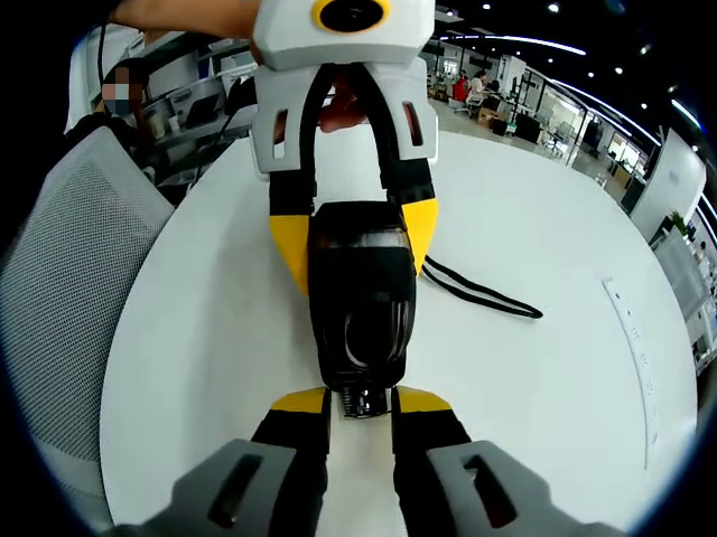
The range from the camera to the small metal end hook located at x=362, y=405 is 111 mm.
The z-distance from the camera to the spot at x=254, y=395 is 122 mm.
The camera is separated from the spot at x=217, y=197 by 255 mm.
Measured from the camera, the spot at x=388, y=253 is 92 mm away.
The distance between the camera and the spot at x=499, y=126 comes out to 2811 mm.
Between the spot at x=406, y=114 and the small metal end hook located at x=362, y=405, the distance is 152 mm.
